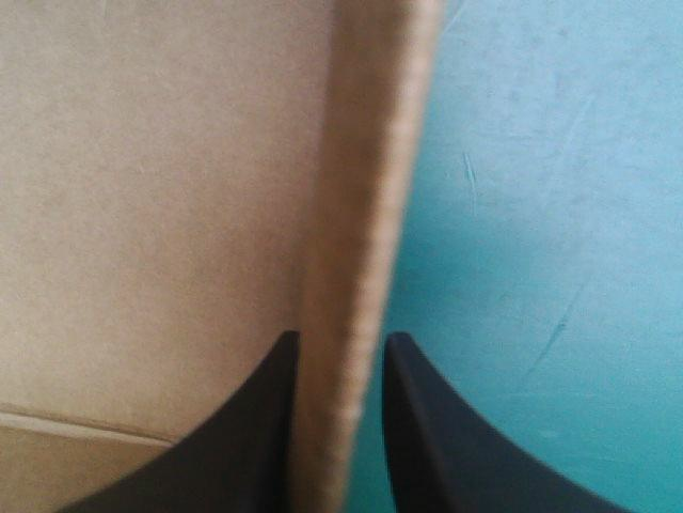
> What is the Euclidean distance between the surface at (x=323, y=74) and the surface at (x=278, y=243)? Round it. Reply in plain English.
5 cm
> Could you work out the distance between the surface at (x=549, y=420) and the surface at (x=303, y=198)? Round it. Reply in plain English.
It comes to 10 cm.
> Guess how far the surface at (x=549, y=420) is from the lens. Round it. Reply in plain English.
About 16 cm from the camera.
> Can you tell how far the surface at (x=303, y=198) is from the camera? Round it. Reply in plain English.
Depth: 15 cm.
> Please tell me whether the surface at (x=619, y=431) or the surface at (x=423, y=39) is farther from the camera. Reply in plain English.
That's the surface at (x=619, y=431).
